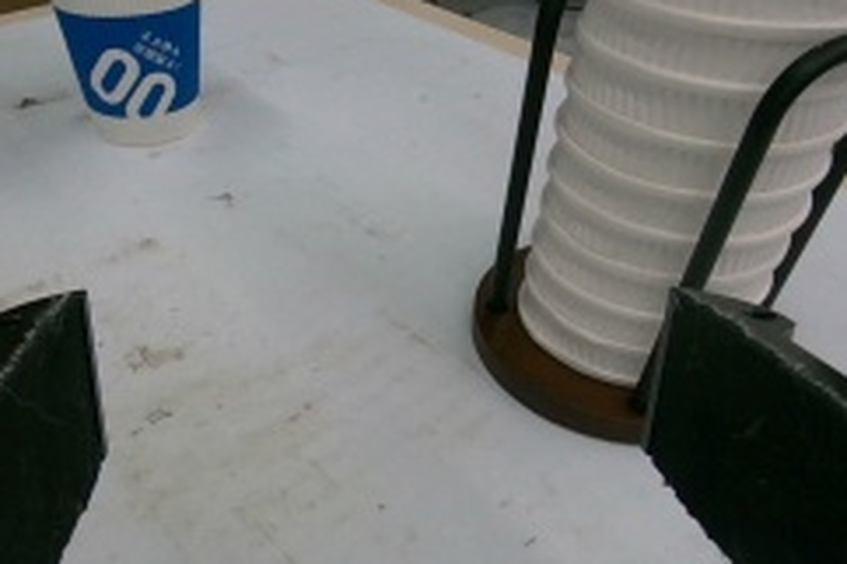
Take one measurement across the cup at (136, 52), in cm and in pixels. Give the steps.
Physical size ≈ 6.4 cm
Opposite edges: (68, 52), (197, 52)
Size in the image = 197 - 68 = 129 px
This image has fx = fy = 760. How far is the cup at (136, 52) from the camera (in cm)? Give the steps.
Distance from the camera = focal length · physical size / size in the image = 760 · 6.4 / 129 = 37.7 cm
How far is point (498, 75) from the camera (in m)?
0.471
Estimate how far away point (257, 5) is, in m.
0.574
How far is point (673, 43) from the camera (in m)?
0.185
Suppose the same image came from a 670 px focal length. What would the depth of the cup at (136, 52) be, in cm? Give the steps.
Distance from the camera = focal length · physical size / size in the image = 670 · 6.4 / 129 = 33.2 cm
